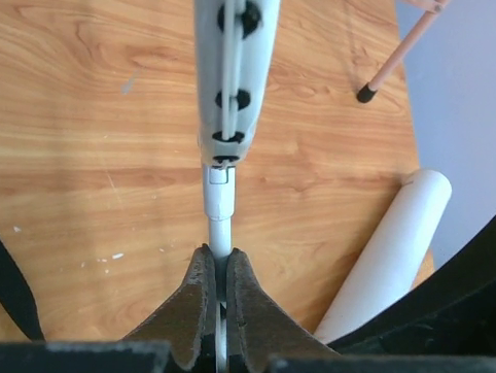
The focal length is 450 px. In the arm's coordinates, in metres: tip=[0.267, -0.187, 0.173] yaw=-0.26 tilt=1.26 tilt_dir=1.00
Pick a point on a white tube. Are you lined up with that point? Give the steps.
White tube: pixel (378, 283)
Where the gripper would land if lowered vertically: (31, 283)
Offset right in the image ≈ 0.345 m
Offset up in the image ≈ 0.020 m
Image right, in the arm's axes = (cos(yaw), sin(yaw)) = (cos(-0.26), sin(-0.26)) = (0.966, -0.257)
Image up, in the arm's axes = (-sin(yaw), cos(yaw)) = (0.257, 0.966)
Move = offset right × image right + offset up × image up = 0.345 × (0.966, -0.257) + 0.020 × (0.257, 0.966) = (0.338, -0.069) m
Goal = tip + move = (0.267, -0.187) + (0.338, -0.069) = (0.605, -0.256) m
Length of the move = √(0.338² + (-0.069)²) = 0.345 m
Lined up (within 0.02 m)? 0.345 ≥ 0.02, so no
